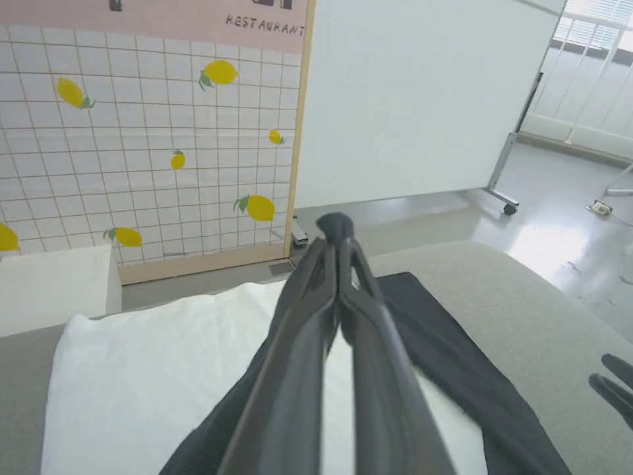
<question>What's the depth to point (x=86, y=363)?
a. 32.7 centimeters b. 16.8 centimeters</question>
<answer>a</answer>
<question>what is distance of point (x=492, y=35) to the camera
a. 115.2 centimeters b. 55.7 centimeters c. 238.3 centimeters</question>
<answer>a</answer>
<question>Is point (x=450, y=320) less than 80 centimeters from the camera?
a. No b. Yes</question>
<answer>b</answer>
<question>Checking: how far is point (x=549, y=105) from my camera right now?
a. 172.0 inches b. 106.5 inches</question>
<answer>b</answer>
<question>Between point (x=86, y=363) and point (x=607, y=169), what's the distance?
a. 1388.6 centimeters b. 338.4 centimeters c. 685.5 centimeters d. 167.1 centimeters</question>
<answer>b</answer>
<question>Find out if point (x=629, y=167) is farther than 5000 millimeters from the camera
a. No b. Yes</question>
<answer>a</answer>
